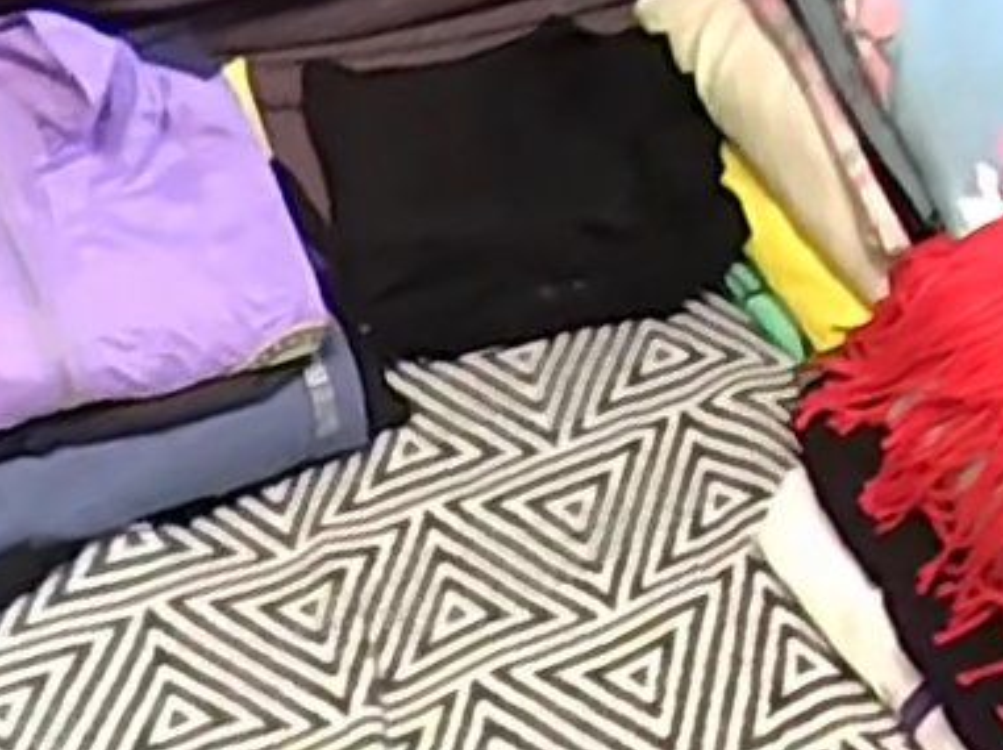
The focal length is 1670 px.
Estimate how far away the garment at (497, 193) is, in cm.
94.8
